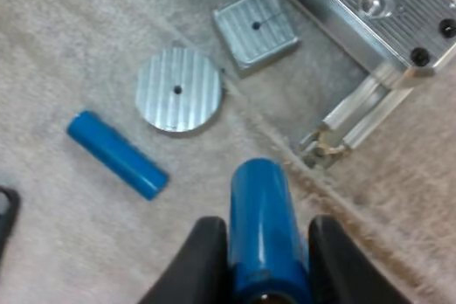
How long would the blue cylinder at x=99, y=138 be if I held it up to a ruler? Tell me briefly.
Answer: It's 6.6 cm long.
